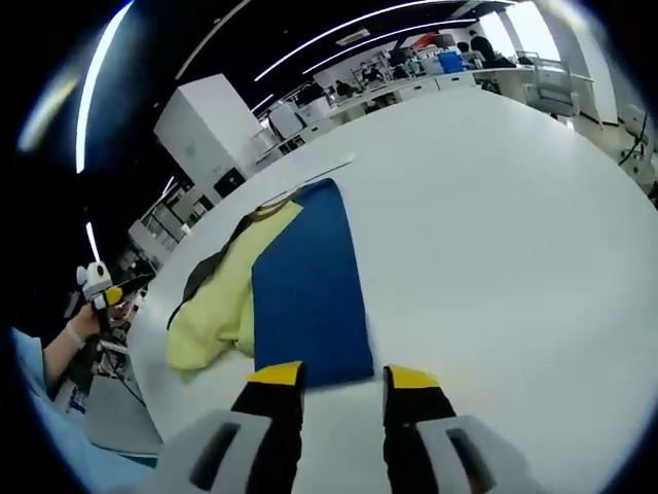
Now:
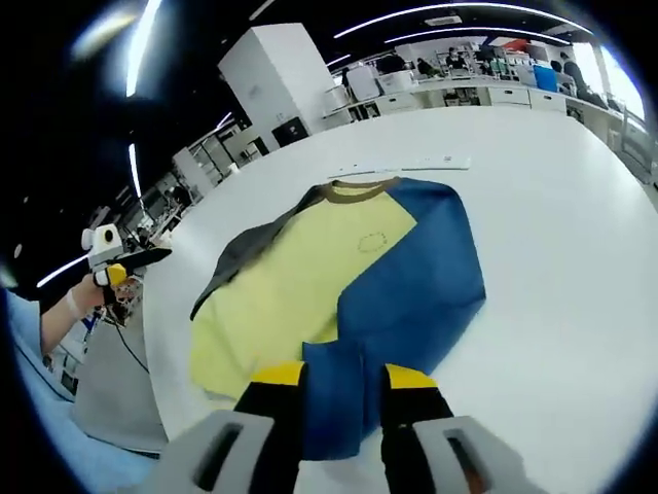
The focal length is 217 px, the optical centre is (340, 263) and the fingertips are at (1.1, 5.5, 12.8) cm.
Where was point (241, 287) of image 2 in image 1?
[201, 298]
